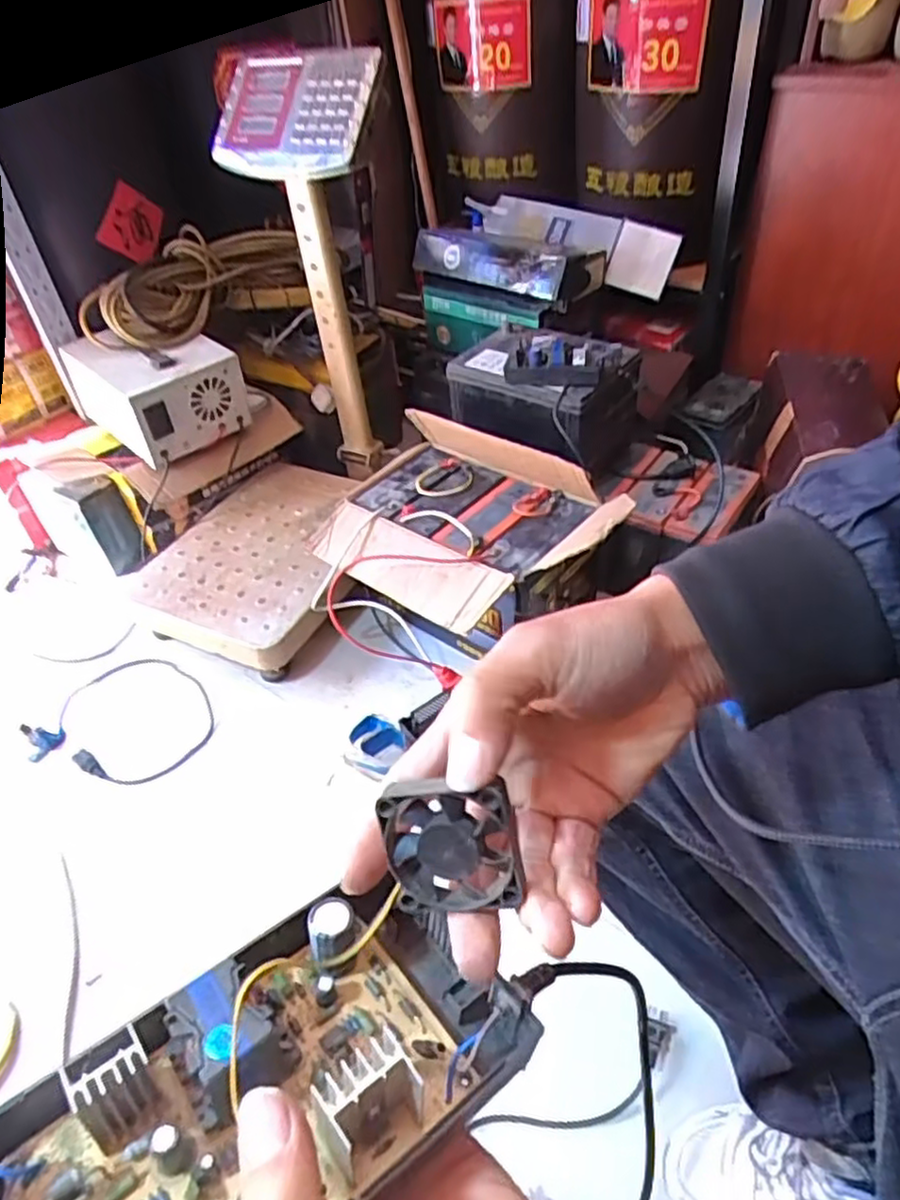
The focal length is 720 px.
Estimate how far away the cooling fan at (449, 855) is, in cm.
27.3
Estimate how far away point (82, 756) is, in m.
1.034
